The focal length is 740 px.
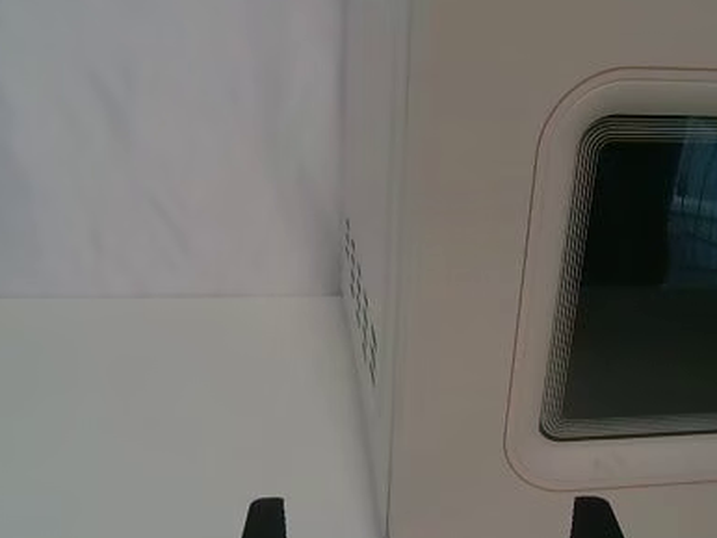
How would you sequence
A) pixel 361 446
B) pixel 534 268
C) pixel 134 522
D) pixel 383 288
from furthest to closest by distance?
pixel 361 446 > pixel 134 522 > pixel 383 288 > pixel 534 268

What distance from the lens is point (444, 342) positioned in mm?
254

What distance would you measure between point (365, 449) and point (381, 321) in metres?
0.124

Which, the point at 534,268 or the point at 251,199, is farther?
the point at 251,199

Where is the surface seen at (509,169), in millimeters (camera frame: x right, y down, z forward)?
(47, -31, 229)

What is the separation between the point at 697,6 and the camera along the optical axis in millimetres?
210

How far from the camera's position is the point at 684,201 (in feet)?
0.799

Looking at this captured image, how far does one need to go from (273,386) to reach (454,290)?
0.231 meters

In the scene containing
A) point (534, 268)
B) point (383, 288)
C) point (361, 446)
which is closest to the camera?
point (534, 268)

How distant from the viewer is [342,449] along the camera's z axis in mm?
399

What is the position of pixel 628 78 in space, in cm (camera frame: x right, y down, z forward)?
(8.2, -5.8, 21.9)

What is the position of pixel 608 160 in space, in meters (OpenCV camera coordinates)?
(0.080, -0.035, 0.233)

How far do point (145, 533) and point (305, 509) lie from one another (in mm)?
74

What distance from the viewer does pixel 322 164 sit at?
1.726 feet

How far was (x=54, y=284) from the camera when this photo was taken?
548 millimetres

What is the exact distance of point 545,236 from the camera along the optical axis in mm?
241

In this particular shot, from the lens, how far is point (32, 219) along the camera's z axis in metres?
0.528

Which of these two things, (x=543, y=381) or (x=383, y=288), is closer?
(x=543, y=381)

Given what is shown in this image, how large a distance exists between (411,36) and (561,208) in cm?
7.4

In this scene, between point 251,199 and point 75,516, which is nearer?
point 75,516

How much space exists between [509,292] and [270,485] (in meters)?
0.187

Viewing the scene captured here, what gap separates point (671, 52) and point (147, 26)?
362mm

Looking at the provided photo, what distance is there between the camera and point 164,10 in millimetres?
477
